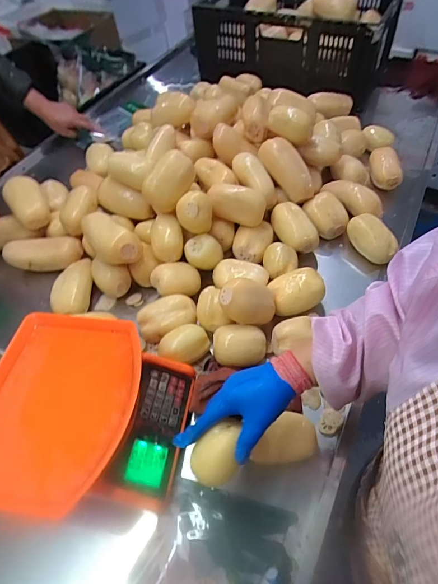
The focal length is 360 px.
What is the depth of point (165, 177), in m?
0.688
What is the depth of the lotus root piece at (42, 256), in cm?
79.2
